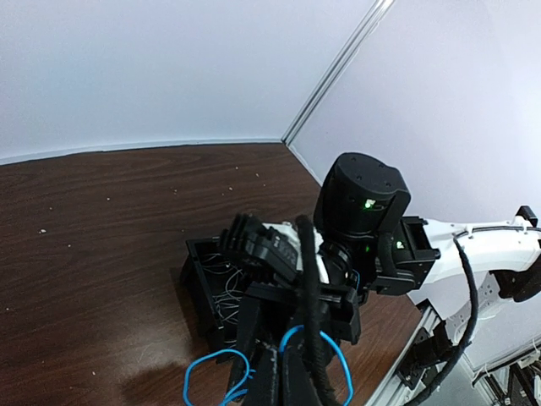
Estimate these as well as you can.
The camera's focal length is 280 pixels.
Comparing pixel (484, 238) and pixel (100, 331), the smaller distance from the camera belongs to pixel (484, 238).
Seen from the camera, pixel (163, 128) lies at a depth of twenty-five inches.
Pixel (345, 342) lies at roughly twenty inches from the camera.
Relative to the camera, pixel (249, 53) is deeper than pixel (65, 165) by six inches.
A string stretched from pixel (100, 331) to pixel (345, 342) would measure seventeen inches.
The camera is separated from pixel (49, 254) by thirteen inches.
